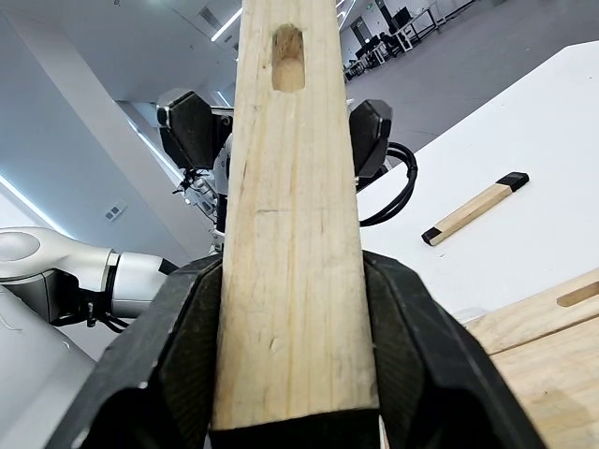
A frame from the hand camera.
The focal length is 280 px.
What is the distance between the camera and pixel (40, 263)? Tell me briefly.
In camera coordinates, pixel (40, 263) has a depth of 27.5 centimeters.
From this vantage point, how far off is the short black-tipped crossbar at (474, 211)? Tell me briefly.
The depth of the short black-tipped crossbar at (474, 211) is 34.9 centimeters.
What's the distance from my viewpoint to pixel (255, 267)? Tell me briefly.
The camera is separated from pixel (255, 267) by 8.2 centimeters.
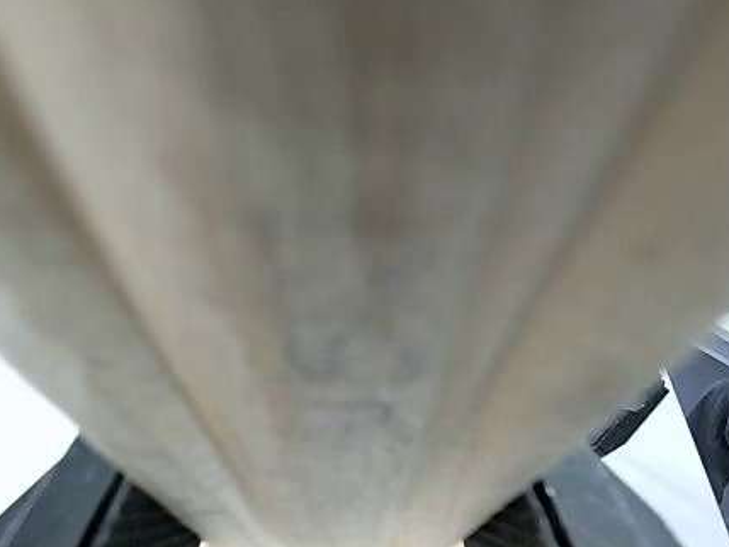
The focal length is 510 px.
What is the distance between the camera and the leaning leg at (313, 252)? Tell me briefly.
In camera coordinates, the leaning leg at (313, 252) has a depth of 3.5 centimeters.
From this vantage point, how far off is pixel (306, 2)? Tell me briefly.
The depth of pixel (306, 2) is 2.8 centimeters.
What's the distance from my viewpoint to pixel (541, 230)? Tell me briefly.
The camera is separated from pixel (541, 230) by 3.6 centimeters.
